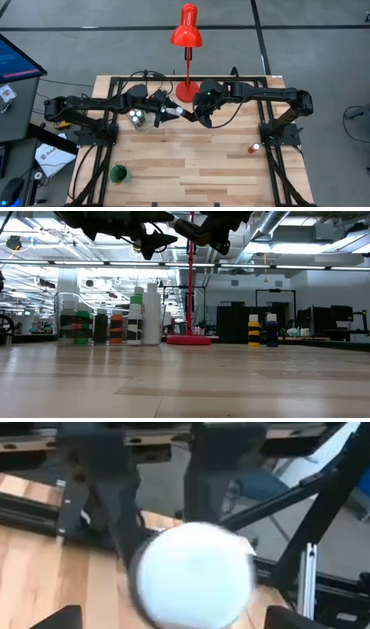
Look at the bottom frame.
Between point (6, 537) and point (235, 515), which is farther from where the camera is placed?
point (235, 515)

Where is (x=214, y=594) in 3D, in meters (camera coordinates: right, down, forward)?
(0.007, 0.016, 0.087)

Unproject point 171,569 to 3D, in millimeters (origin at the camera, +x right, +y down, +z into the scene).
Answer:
(-3, 10, 87)

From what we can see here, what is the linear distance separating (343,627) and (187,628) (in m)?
0.798

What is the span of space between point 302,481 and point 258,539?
8.234 feet

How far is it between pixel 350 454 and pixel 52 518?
486mm

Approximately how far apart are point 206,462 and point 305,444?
0.069m

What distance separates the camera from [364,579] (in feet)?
2.772

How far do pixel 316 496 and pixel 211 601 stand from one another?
616mm

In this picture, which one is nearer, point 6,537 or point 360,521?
point 6,537

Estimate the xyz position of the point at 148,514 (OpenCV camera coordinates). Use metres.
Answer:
(-0.079, -0.021, 0.793)

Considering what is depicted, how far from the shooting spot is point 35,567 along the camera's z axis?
1.690ft

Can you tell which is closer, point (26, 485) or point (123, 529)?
point (123, 529)

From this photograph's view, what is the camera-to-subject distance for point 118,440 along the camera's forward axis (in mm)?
162

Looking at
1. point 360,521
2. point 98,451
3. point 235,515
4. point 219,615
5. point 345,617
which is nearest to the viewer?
point 219,615

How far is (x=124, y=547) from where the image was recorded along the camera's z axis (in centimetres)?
16.6

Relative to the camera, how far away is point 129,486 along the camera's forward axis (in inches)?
6.62

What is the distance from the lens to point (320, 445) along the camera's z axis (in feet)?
0.710

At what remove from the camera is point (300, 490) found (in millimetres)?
644

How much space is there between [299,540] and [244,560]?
63.8cm

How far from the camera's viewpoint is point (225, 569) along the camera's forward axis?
0.288 feet

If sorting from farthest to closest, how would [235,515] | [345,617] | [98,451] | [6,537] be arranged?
[345,617]
[235,515]
[6,537]
[98,451]

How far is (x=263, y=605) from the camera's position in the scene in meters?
0.662
